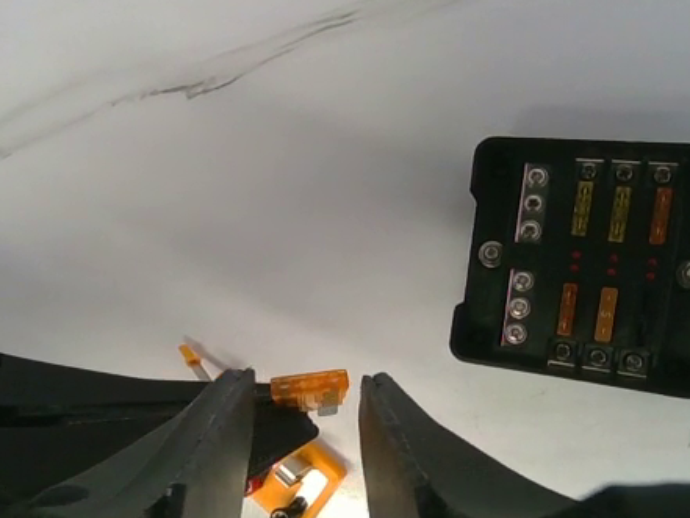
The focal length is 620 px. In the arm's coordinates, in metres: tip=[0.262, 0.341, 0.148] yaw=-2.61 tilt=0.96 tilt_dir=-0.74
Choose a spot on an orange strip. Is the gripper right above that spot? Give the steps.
Orange strip: at (662, 204)
Spot straight below the gripper: (424, 357)
Error right in the picture: about 0.090 m
Error up in the picture: about 0.055 m
Picture right, in the arm's axes = (cos(yaw), sin(yaw)) = (cos(-2.61), sin(-2.61)) = (-0.862, -0.507)
Picture up, in the arm's axes = (-sin(yaw), cos(yaw)) = (0.507, -0.862)
Move = error right * picture right + error up * picture up = 0.090 * (-0.862, -0.507) + 0.055 * (0.507, -0.862) = (-0.050, -0.093) m
Target = tip + move = (0.262, 0.341) + (-0.050, -0.093) = (0.212, 0.248) m
Distance to move = sqrt((-0.050)^2 + (-0.093)^2) = 0.106 m
Lined up (within 0.02 m)? 0.106 >= 0.02, so no
